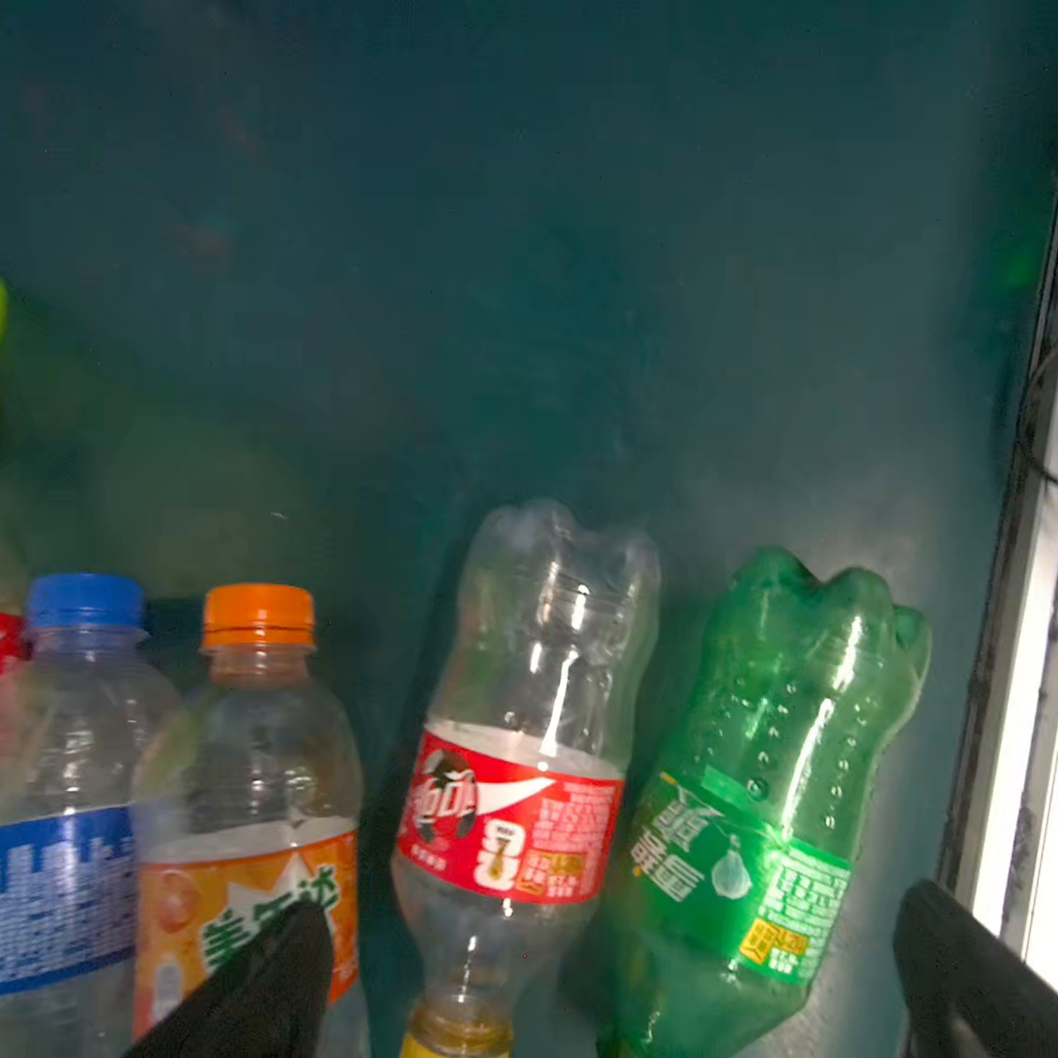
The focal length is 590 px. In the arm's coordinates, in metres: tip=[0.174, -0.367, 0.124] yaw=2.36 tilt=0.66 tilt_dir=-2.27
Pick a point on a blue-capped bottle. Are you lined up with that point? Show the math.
Blue-capped bottle: at (33, 843)
Going straight down, the gripper lands at: (615, 821)
Offset right in the image ≈ -0.156 m
Offset up in the image ≈ -0.003 m
Image right, in the arm's axes = (cos(yaw), sin(yaw)) = (cos(2.36), sin(2.36)) = (-0.710, 0.704)
Image up, in the arm's axes = (-sin(yaw), cos(yaw)) = (-0.704, -0.710)
Move = offset right × image right + offset up × image up = -0.156 × (-0.710, 0.704) + (-0.003) × (-0.704, -0.710) = (0.113, -0.108) m
Target = tip + move = (0.174, -0.367) + (0.113, -0.108) = (0.287, -0.475) m
Distance to move = √(0.113² + (-0.108)²) = 0.156 m
Lined up (within 0.02 m)? 0.156 ≥ 0.02, so no
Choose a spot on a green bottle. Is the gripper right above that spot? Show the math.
Green bottle: at (727, 879)
Going straight down, the gripper lands at: (615, 821)
Offset right in the image ≈ 0.027 m
Offset up in the image ≈ -0.009 m
Image right, in the arm's axes = (cos(yaw), sin(yaw)) = (cos(2.36), sin(2.36)) = (-0.710, 0.704)
Image up, in the arm's axes = (-sin(yaw), cos(yaw)) = (-0.704, -0.710)
Move = offset right × image right + offset up × image up = 0.027 × (-0.710, 0.704) + (-0.009) × (-0.704, -0.710) = (-0.013, 0.025) m
Target = tip + move = (0.174, -0.367) + (-0.013, 0.025) = (0.161, -0.342) m
Distance to move = √((-0.013)² + 0.025²) = 0.028 m
Lined up (within 0.02 m)? 0.028 ≥ 0.02, so no
